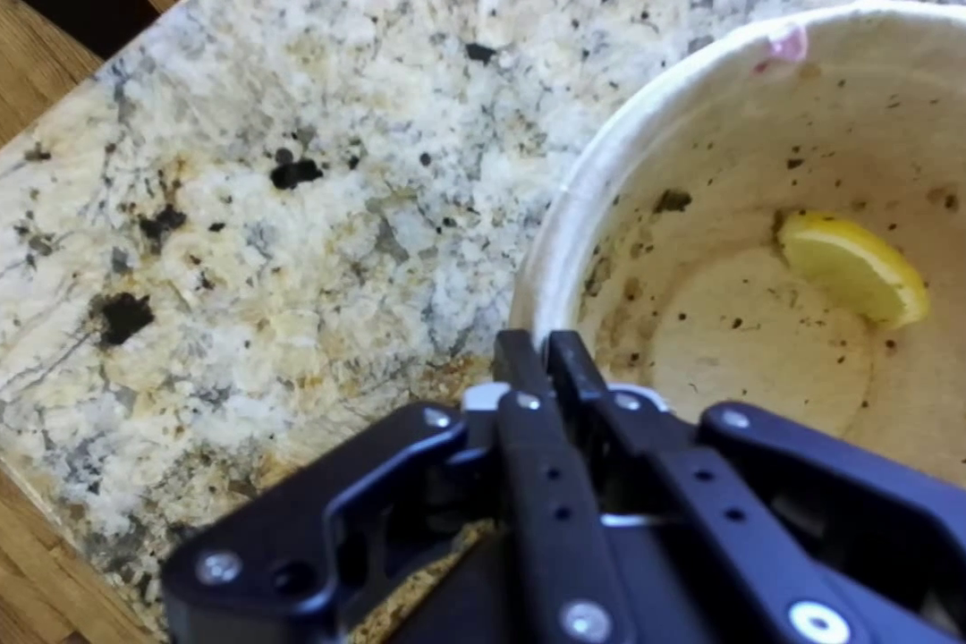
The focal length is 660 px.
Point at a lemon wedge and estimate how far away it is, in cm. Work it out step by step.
Position in the image: (852, 268)
Edge pixels: (781, 218), (925, 313)
Size in pixels = √((925 − 781)² + (313 − 218)²) = 173 px
Real size ≈ 5.7 cm
Distance = focal length × real size ÷ size in pixels = 660 × 5.7 ÷ 173 = 21.7 cm
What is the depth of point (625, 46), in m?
0.231
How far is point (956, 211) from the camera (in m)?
0.198
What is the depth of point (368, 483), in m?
0.101
